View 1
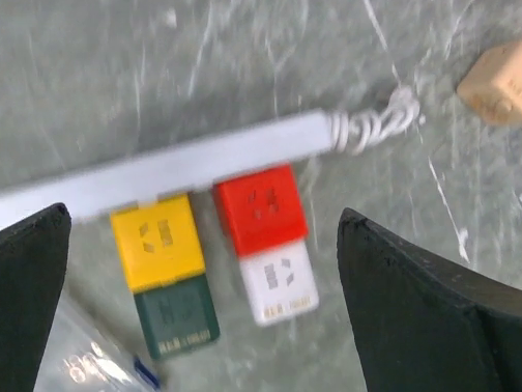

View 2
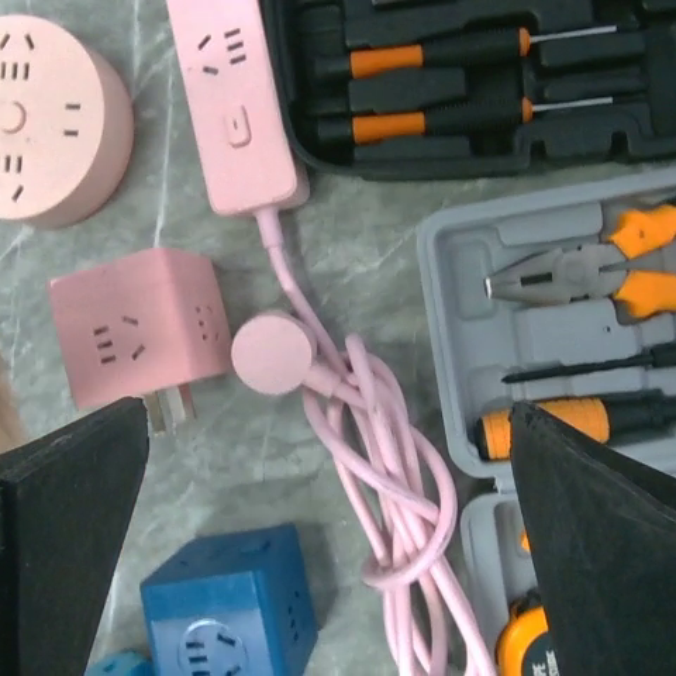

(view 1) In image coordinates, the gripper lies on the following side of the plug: left.
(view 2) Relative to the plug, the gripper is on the right.
